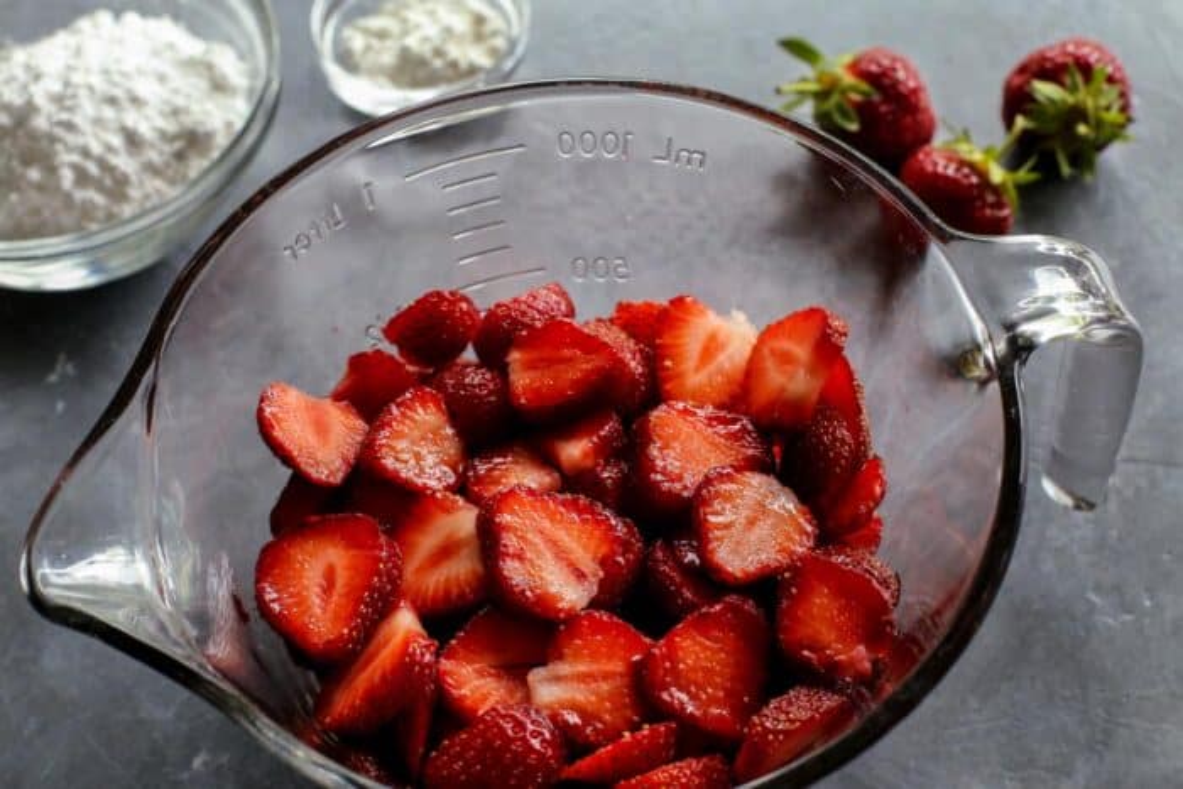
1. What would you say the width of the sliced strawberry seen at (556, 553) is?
1.1 in.
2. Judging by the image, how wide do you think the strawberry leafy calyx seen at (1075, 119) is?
1.1 in.
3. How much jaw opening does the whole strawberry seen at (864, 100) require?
1.1 in.
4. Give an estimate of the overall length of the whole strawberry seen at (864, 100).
1.9 in.
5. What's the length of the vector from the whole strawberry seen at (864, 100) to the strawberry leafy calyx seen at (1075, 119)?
2.2 in.
